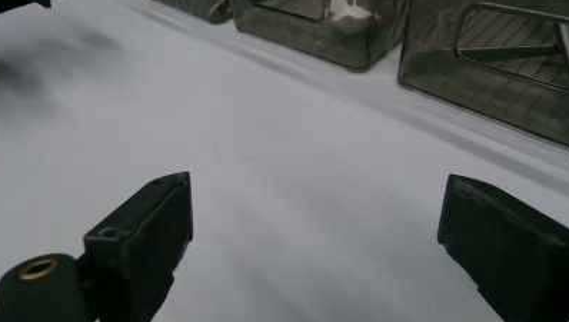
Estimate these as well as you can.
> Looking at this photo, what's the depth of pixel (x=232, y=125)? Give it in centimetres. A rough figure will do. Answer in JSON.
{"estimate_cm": 21}
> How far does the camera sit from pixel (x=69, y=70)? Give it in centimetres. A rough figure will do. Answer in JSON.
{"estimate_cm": 29}
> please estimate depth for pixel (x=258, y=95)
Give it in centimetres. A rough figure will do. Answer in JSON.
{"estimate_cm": 23}
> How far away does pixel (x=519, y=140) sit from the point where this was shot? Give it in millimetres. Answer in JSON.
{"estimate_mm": 169}
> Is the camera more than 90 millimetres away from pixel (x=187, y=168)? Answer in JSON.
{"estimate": true}
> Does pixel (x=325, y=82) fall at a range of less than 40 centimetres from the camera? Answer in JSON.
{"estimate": true}
